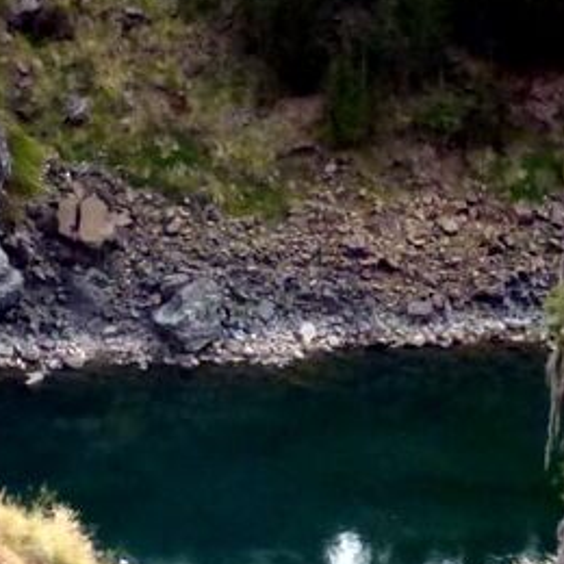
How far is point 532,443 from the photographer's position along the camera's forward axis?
43.4m

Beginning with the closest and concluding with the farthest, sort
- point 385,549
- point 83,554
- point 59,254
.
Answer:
1. point 83,554
2. point 385,549
3. point 59,254

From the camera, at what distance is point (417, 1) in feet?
175

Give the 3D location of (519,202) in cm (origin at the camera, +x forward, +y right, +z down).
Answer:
(5347, 841, -280)

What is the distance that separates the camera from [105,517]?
38.8m

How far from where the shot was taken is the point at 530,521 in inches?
1532

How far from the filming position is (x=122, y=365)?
46.7 meters

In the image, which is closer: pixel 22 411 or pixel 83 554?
pixel 83 554

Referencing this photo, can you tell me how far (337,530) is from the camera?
3928 cm

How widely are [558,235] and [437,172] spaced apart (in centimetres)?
491

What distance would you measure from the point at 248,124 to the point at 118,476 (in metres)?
17.0

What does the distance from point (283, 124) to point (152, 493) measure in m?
18.0

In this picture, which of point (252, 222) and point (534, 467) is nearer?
point (534, 467)

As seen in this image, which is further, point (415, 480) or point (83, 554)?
point (415, 480)

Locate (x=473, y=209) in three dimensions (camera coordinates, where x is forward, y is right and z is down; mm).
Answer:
(53188, 6763, -2560)

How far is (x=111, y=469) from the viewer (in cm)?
4150

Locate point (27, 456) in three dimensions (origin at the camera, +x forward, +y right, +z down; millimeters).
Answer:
(40875, -6942, 4757)

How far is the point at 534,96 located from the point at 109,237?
17063 mm

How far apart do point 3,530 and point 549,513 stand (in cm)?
1971

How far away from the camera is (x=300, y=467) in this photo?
42.2 metres

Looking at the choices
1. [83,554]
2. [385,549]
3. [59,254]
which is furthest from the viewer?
[59,254]

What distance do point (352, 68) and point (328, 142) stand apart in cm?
275

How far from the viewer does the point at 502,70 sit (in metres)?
56.2
